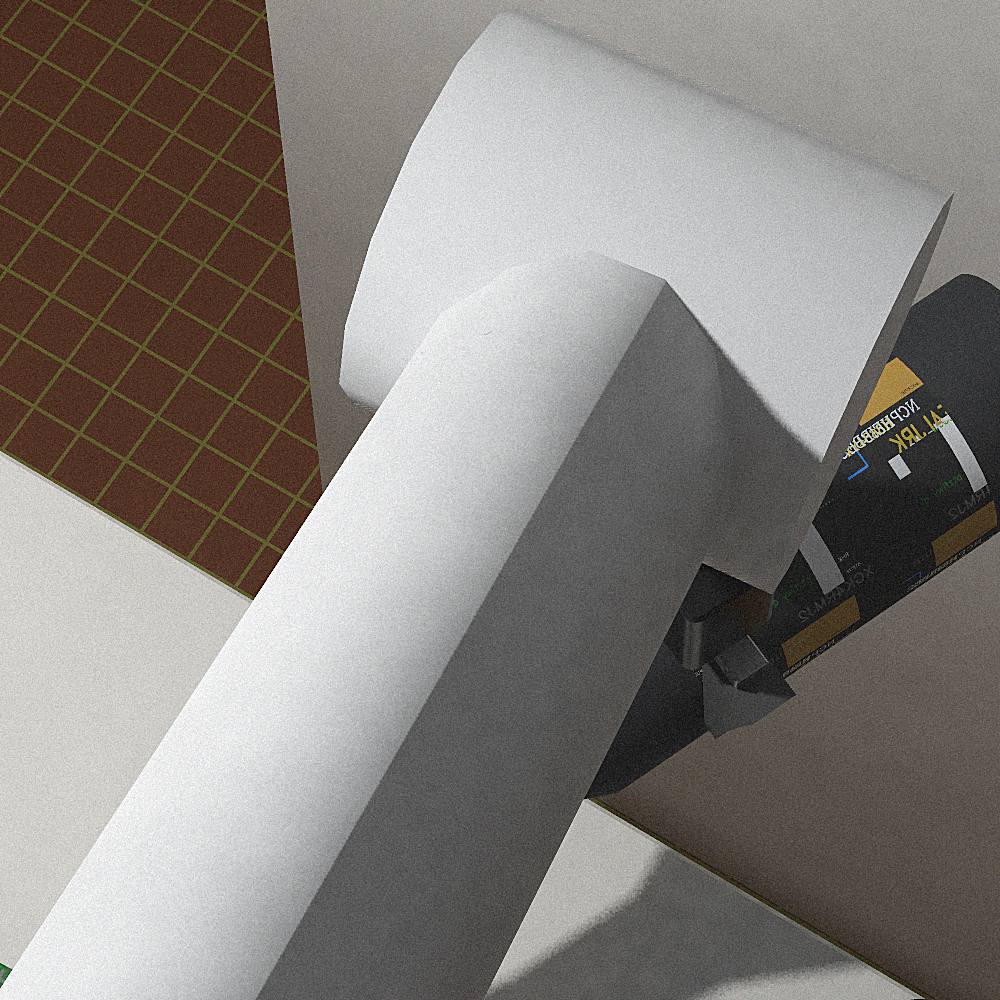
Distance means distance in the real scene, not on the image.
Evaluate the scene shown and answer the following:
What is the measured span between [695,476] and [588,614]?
0.165ft

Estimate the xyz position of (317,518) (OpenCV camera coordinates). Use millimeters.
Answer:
(-35, 4, 530)

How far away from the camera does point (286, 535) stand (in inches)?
74.71

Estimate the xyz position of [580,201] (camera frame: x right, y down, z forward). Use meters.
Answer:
(0.017, -0.062, 0.568)

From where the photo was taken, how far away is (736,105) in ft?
1.965

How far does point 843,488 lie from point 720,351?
0.281 m

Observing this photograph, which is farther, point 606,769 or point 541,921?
point 541,921

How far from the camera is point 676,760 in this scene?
1.663 m

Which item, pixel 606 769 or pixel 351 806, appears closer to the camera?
pixel 351 806

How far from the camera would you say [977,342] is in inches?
33.47

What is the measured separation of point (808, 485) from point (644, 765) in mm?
291

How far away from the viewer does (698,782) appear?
167.5 cm

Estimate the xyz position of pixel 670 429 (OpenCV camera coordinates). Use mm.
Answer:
(34, -14, 546)

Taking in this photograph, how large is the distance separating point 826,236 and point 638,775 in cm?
31.6

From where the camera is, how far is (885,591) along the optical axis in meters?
0.852

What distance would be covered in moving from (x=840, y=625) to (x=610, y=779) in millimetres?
87

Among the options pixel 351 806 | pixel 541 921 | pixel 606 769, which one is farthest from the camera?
pixel 541 921

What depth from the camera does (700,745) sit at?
1611 millimetres

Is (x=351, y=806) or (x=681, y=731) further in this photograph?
(x=681, y=731)

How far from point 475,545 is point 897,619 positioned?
800mm

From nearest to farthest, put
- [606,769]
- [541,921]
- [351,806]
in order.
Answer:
1. [351,806]
2. [606,769]
3. [541,921]

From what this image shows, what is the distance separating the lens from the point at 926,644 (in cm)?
129.0

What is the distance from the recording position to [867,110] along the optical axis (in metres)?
0.925
